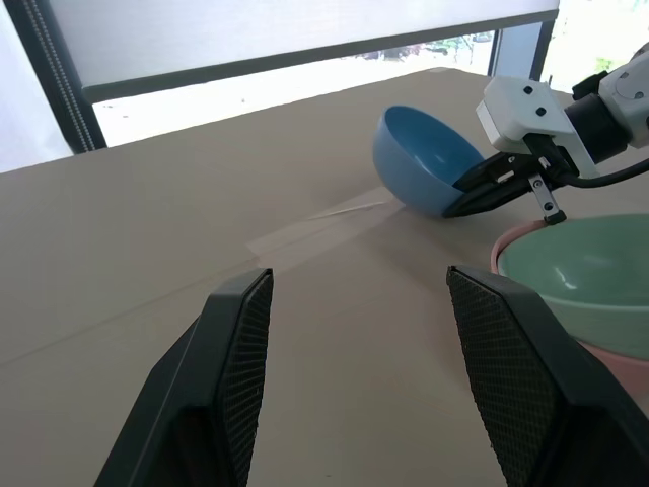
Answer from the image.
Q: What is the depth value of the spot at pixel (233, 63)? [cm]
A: 81.5 cm
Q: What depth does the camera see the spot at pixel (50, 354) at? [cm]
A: 28.7 cm
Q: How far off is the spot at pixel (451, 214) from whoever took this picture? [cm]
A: 35.5 cm
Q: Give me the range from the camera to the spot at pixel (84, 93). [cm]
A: 71.5 cm
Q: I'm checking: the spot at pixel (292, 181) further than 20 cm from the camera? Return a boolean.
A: true
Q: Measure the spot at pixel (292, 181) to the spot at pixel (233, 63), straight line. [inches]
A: 18.6 in
